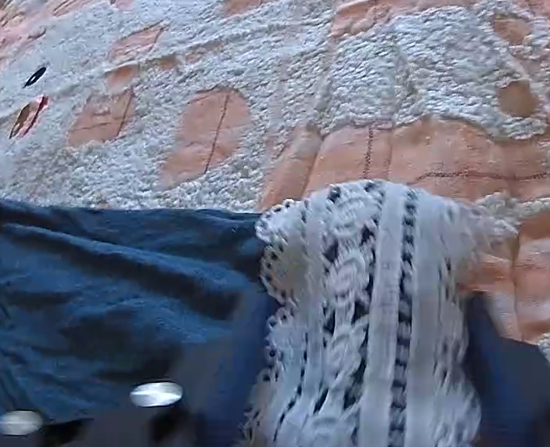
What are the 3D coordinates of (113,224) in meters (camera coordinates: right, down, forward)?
(-0.071, 0.001, 0.201)

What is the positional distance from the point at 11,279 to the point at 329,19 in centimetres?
20.6

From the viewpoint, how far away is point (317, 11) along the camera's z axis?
0.234m

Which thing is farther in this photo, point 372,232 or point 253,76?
point 253,76

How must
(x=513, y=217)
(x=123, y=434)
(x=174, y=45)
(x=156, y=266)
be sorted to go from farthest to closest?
(x=174, y=45) → (x=156, y=266) → (x=513, y=217) → (x=123, y=434)

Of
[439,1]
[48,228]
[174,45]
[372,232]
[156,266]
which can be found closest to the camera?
[372,232]

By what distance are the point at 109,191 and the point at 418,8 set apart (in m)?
0.177

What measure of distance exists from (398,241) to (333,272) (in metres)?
0.016

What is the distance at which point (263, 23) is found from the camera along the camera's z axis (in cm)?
25.3

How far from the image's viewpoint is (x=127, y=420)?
0.239 ft

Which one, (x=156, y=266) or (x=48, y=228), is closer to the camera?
(x=156, y=266)

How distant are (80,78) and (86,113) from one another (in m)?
0.054

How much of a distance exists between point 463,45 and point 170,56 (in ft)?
0.596

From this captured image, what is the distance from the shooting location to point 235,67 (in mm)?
240

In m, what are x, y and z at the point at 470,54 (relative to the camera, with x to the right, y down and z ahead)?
(0.075, -0.066, 0.169)

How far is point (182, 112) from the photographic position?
244mm

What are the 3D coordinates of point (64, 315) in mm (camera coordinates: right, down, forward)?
(-87, 38, 180)

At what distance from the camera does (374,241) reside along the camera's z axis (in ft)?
0.349

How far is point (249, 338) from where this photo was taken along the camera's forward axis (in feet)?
0.317

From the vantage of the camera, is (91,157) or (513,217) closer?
(513,217)

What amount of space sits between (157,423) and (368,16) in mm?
201

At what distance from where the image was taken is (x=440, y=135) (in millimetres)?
157

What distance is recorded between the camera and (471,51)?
0.554ft
